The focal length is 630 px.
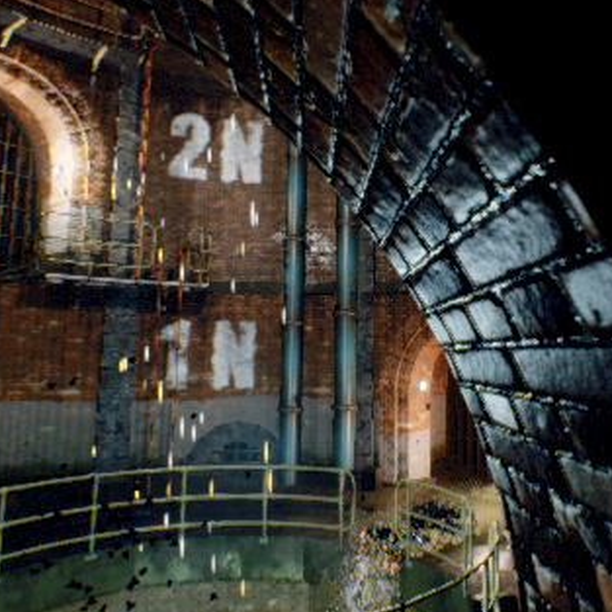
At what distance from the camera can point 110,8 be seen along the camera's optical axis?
49.1ft

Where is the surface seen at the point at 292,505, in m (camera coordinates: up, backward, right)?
(-4.14, -13.57, -0.19)

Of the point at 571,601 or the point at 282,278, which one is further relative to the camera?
the point at 282,278

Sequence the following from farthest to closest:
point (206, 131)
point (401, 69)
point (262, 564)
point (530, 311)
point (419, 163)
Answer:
point (206, 131) > point (262, 564) > point (419, 163) > point (530, 311) > point (401, 69)

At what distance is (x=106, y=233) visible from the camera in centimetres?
1482

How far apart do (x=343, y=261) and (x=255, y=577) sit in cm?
678

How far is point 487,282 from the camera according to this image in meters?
0.79

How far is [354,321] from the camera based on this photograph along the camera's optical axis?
574 inches

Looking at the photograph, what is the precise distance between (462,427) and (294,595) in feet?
22.5

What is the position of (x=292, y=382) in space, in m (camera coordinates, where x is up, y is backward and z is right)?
(-1.71, -14.72, -0.22)

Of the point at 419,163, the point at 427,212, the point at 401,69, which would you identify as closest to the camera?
the point at 401,69

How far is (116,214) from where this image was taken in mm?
14738

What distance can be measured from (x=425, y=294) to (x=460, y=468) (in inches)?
638

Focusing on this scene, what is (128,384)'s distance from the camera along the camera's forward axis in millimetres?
14638

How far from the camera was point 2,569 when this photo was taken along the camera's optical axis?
10222 mm

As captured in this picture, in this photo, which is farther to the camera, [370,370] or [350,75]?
[370,370]

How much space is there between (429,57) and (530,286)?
0.27 meters

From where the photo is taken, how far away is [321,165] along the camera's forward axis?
122 cm

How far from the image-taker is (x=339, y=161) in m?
1.08

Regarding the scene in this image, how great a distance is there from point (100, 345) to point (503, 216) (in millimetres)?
14785

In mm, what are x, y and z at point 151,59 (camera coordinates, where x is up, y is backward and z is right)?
(5637, -14454, -3414)

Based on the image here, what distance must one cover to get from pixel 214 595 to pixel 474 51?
3.04 meters

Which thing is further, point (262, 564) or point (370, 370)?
point (370, 370)
